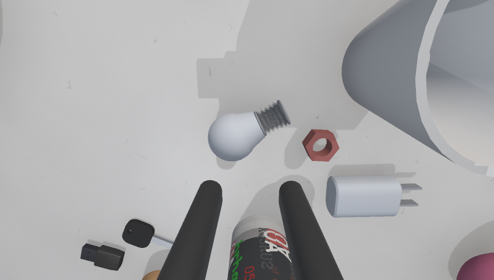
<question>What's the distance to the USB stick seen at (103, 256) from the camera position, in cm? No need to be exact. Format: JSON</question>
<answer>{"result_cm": 17}</answer>
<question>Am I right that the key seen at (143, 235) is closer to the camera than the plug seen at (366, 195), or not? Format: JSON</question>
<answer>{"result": false}</answer>
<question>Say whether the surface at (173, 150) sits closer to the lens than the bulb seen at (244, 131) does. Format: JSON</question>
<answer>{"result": false}</answer>
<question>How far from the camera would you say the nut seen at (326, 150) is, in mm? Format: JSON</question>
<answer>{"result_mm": 143}</answer>
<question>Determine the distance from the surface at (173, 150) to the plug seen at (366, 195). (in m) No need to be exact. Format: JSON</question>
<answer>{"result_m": 0.13}</answer>
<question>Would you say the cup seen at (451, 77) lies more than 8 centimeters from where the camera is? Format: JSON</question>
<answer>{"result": true}</answer>
